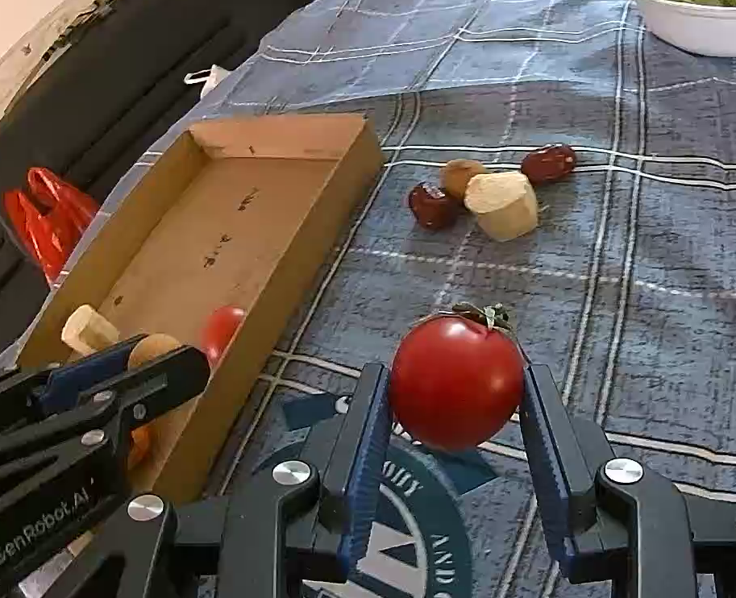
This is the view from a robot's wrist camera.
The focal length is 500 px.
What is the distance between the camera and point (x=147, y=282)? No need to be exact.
It's about 0.35 metres away.

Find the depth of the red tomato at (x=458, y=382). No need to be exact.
Around 0.11 metres.

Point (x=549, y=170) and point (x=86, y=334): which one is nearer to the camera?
Closer: point (x=549, y=170)

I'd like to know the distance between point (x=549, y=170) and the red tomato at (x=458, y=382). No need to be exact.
Approximately 0.17 metres.

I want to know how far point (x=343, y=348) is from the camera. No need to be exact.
It's about 0.25 metres away.

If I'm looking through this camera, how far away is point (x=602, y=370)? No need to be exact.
0.18 metres, roughly.

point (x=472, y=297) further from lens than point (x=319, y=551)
yes

